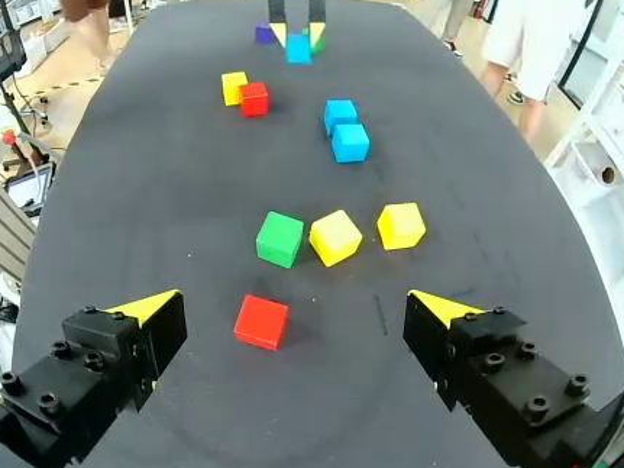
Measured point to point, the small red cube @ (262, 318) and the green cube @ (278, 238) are 6.3 centimetres apart.
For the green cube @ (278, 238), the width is 3.2 centimetres.
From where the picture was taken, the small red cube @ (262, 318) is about 19.2 centimetres away.
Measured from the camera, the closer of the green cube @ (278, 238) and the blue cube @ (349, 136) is the green cube.
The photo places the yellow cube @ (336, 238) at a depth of 23.6 centimetres.
